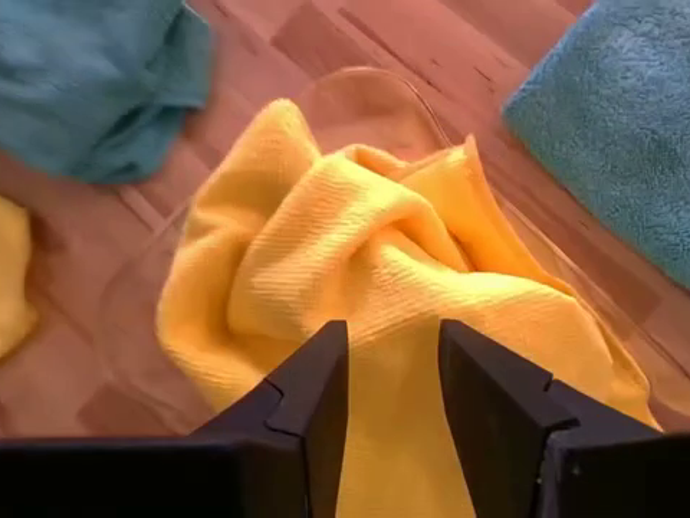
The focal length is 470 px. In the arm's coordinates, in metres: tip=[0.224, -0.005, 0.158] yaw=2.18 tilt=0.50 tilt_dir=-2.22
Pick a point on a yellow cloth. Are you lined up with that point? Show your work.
Yellow cloth: pixel (364, 238)
Spot straight below the gripper: (409, 333)
Error right in the image ≈ -0.015 m
Error up in the image ≈ 0.031 m
Image right, in the arm's axes = (cos(yaw), sin(yaw)) = (cos(2.18), sin(2.18)) = (-0.572, 0.820)
Image up, in the arm's axes = (-sin(yaw), cos(yaw)) = (-0.820, -0.572)
Move = error right · image right + error up · image up = -0.015 · (-0.572, 0.820) + 0.031 · (-0.820, -0.572) = (-0.017, -0.030) m
Goal = tip + move = (0.224, -0.005) + (-0.017, -0.030) = (0.207, -0.035) m
Distance to move = √((-0.017)² + (-0.030)²) = 0.034 m
Lined up (within 0.02 m)? 0.034 ≥ 0.02, so no
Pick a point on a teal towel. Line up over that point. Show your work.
Teal towel: pixel (69, 81)
Spot straight below the gripper: (409, 333)
Error right in the image ≈ -0.198 m
Error up in the image ≈ 0.139 m
Image right, in the arm's axes = (cos(yaw), sin(yaw)) = (cos(2.18), sin(2.18)) = (-0.572, 0.820)
Image up, in the arm's axes = (-sin(yaw), cos(yaw)) = (-0.820, -0.572)
Move = error right · image right + error up · image up = -0.198 · (-0.572, 0.820) + 0.139 · (-0.820, -0.572) = (-0.001, -0.242) m
Goal = tip + move = (0.224, -0.005) + (-0.001, -0.242) = (0.223, -0.247) m
Distance to move = √((-0.001)² + (-0.242)²) = 0.242 m
Lined up before moving (within 0.02 m)? 0.242 ≥ 0.02, so no
